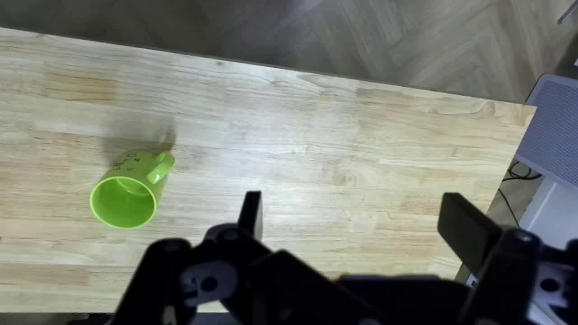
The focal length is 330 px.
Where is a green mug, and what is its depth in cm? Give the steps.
Location: (125, 194)
Edges: (113, 226), (143, 150)
Size in pixels = √((143 − 113)² + (226 − 150)²) = 82 px
Actual size ≈ 12.1 cm
Distance from the camera = focal length × actual size / size in pixels = 330 × 12.1 / 82 = 48.7 cm
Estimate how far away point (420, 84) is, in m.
1.27
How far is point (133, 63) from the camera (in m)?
0.47
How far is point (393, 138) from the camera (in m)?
0.58
